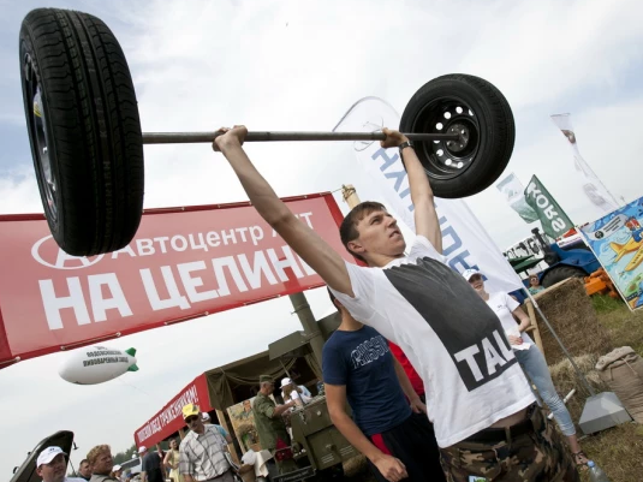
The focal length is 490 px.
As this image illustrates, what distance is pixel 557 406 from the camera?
12.3 ft

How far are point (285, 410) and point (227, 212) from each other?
8.68 ft

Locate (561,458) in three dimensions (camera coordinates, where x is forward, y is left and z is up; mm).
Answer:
(1582, -771, -698)

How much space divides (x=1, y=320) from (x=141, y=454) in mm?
11395

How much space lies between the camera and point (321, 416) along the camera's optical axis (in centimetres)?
529

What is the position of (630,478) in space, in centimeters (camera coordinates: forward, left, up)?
(311, -195, -150)

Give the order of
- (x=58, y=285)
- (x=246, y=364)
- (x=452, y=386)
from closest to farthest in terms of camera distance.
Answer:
(x=452, y=386) < (x=58, y=285) < (x=246, y=364)

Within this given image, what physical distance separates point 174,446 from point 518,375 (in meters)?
8.81

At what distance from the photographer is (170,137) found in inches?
78.5

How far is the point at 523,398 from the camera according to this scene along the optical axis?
60.8 inches

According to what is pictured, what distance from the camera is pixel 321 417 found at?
208 inches

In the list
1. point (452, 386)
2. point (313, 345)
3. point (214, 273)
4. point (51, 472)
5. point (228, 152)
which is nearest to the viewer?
point (452, 386)

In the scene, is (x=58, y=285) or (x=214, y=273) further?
(x=214, y=273)

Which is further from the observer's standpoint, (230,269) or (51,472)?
(230,269)

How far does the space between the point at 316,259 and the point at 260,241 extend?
4.20 meters

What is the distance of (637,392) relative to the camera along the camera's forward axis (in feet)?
12.8

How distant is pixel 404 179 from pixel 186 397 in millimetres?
7948

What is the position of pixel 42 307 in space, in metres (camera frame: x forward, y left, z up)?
(4.29, 2.47, -0.59)

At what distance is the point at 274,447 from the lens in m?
6.06

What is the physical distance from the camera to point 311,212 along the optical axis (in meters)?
6.39

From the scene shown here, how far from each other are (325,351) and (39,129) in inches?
66.7

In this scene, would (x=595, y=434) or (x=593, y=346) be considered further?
(x=593, y=346)

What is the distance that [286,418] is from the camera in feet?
20.8
